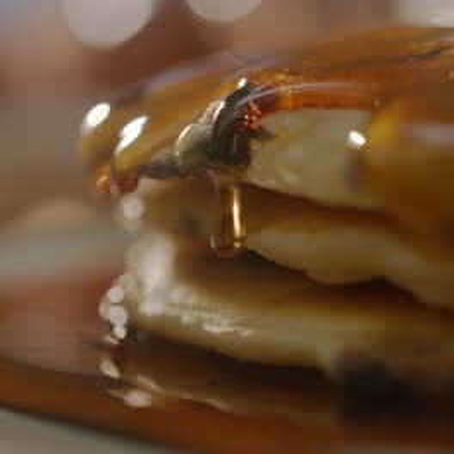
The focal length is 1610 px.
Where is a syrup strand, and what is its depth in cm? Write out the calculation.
Position in the image: (229, 222)
Edges: (227, 257), (231, 183)
Apparent size = √((231 - 227)² + (257 - 183)²) = 74 px
Actual size ≈ 1.0 cm
Distance from the camera = focal length · actual size / apparent size = 1610 · 1.0 / 74 = 21.8 cm
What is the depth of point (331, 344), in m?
0.20
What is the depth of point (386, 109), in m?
0.20
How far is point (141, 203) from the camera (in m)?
0.23
